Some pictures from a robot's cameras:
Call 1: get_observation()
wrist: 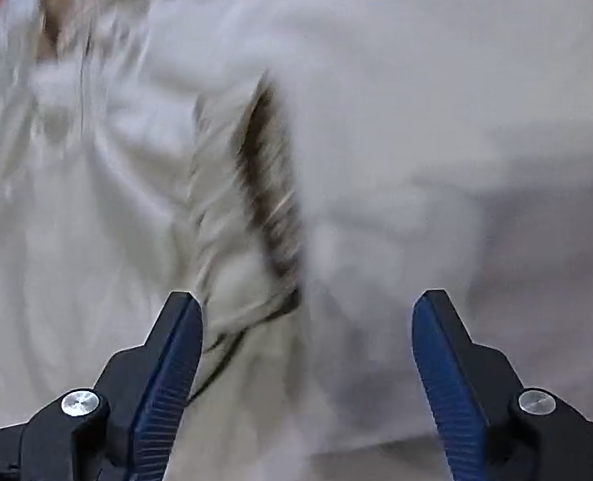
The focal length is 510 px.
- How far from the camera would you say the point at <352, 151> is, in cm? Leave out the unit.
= 20.0
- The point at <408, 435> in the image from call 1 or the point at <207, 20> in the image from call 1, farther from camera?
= point at <207, 20> in the image from call 1
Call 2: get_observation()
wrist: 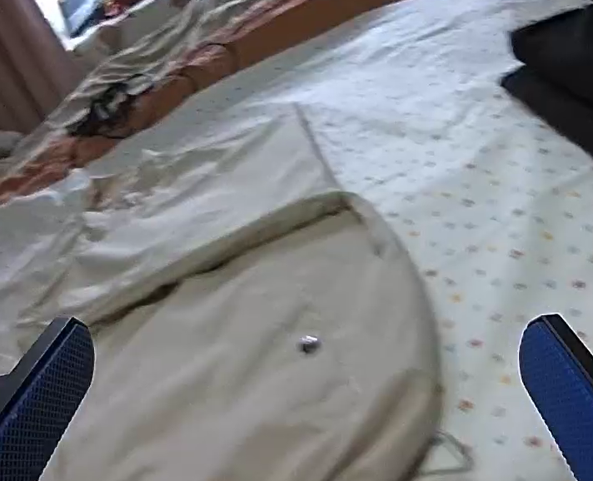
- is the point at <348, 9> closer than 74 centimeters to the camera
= No
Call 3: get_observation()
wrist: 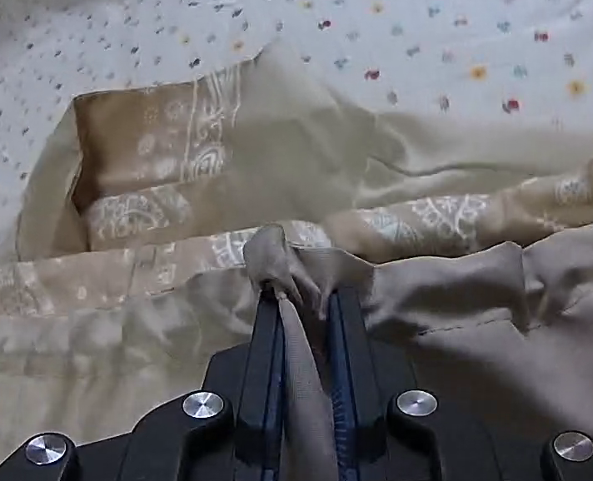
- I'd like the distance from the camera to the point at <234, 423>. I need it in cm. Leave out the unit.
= 8.1
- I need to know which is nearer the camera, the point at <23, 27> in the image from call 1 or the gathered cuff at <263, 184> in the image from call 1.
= gathered cuff at <263, 184> in the image from call 1
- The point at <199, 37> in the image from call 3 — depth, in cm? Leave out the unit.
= 31.5
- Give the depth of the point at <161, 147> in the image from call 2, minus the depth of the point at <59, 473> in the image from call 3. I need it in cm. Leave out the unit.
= 86.0
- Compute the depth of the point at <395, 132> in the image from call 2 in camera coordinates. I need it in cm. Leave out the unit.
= 58.1
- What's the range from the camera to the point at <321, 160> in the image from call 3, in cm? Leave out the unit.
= 20.2
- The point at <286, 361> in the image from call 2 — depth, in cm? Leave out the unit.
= 39.1
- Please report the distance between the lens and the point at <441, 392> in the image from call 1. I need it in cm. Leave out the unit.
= 9.4
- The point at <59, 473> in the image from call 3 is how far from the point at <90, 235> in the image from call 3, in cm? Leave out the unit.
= 20.3
